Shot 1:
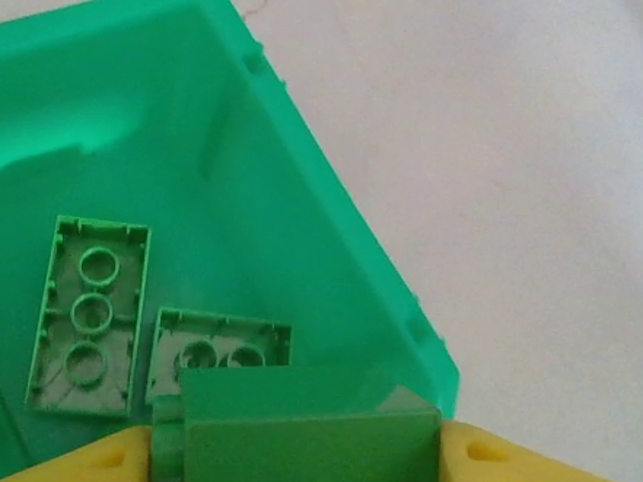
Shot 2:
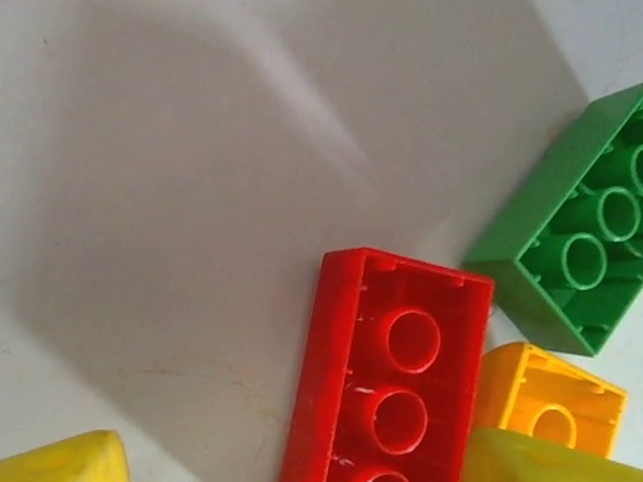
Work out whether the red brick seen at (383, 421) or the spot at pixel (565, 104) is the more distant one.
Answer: the spot at pixel (565, 104)
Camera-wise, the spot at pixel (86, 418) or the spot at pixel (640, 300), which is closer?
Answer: the spot at pixel (86, 418)
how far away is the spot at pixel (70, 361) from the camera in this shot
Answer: 0.111 m
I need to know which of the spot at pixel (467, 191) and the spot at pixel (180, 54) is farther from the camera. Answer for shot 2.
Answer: the spot at pixel (467, 191)
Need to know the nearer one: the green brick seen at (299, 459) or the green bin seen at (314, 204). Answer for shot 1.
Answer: the green brick
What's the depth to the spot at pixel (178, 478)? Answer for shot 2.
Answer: 0.117 m
